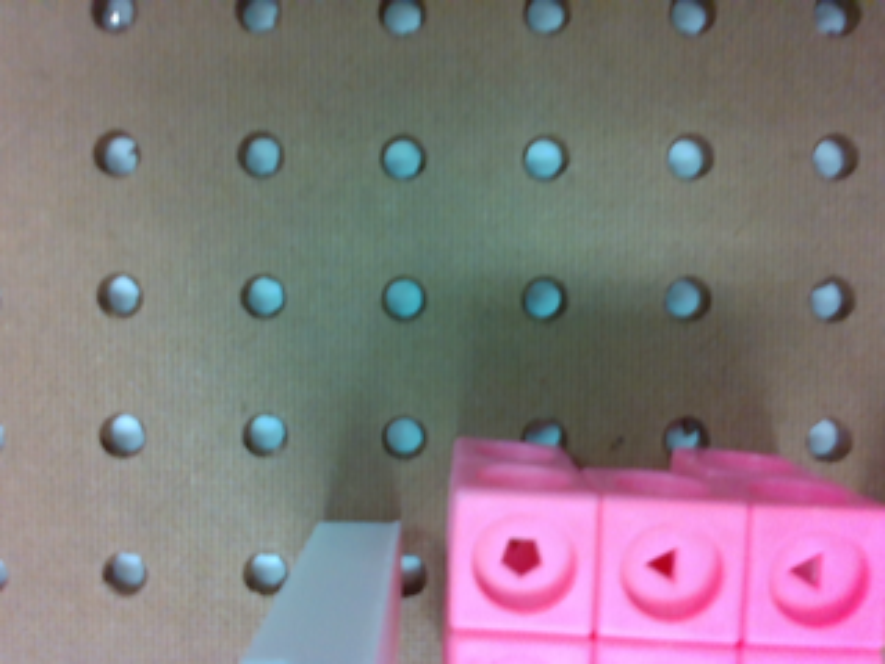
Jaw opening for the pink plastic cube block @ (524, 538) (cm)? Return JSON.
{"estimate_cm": 1.9}

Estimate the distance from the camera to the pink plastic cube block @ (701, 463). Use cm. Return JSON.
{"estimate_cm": 14.0}

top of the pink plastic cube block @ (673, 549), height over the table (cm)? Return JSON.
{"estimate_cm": 4.1}

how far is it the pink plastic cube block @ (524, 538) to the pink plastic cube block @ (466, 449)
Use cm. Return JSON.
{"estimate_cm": 3.1}

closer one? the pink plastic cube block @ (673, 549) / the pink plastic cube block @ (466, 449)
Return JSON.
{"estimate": "pink plastic cube block @ (673, 549)"}

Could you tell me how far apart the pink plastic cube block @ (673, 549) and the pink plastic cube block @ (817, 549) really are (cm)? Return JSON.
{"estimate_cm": 1.9}

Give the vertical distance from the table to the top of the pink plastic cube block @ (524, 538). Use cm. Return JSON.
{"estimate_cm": 4.1}

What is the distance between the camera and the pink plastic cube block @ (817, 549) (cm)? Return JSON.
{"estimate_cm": 11.4}

